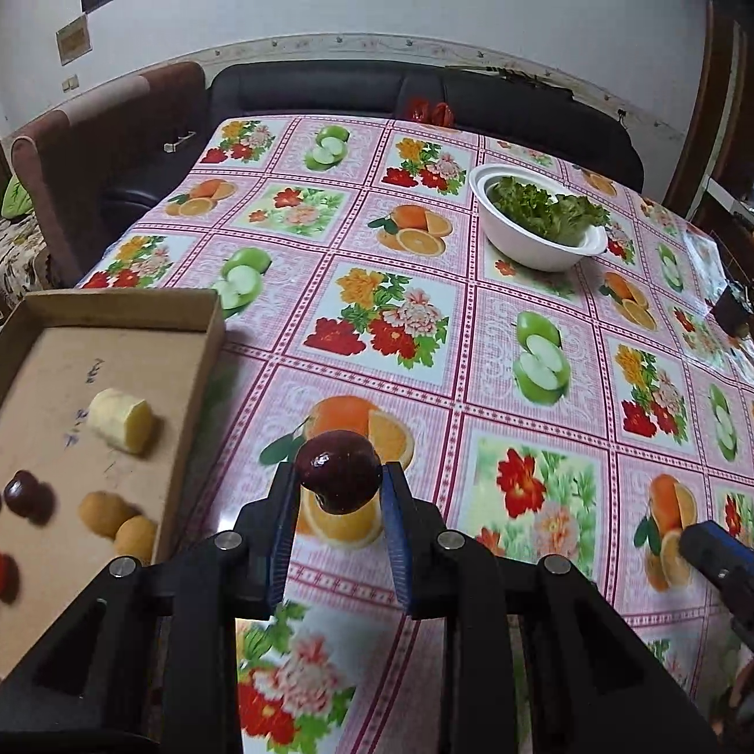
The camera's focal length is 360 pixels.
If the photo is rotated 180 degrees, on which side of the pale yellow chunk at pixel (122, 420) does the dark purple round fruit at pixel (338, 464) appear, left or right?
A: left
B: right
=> A
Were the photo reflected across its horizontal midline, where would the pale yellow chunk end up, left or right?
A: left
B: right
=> A
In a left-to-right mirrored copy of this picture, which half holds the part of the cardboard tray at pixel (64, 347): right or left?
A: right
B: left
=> A
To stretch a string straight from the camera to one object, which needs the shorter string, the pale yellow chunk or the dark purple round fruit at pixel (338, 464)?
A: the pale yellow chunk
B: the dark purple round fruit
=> B
